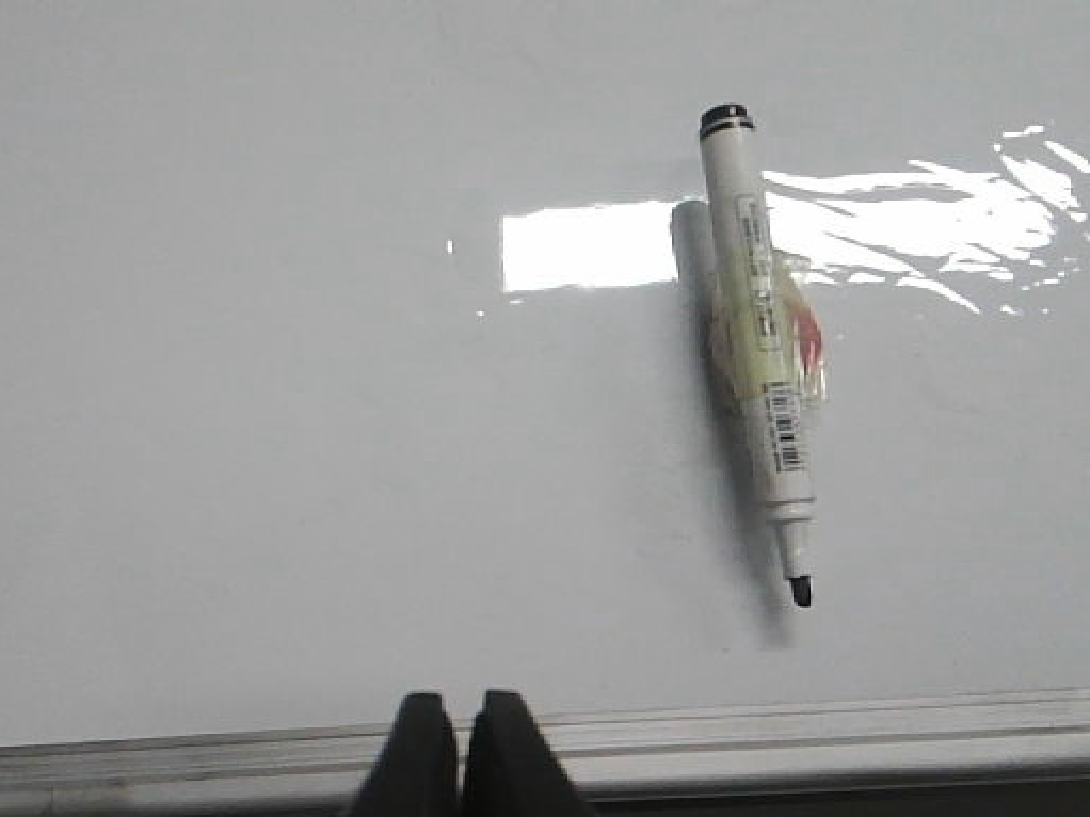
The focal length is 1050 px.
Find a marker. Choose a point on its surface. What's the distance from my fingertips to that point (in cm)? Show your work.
Where the fingertips would meet: at (456, 768), depth ≈ 11.6 cm
Marker: at (760, 325), depth ≈ 27.6 cm
Forward = object depth − fingertip depth = 27.6 − 11.6 = 16.0 cm
Right of the fingertips ≈ 7.9 cm
Down from the fingertips ≈ -7.1 cm
Straight-line distance = √(forward² + right² + down²) = √(16.0² + 7.9² + (-7.1)²) = 19.2 cm
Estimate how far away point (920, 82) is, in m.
0.324
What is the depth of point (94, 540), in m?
0.287
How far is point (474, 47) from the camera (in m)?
0.331
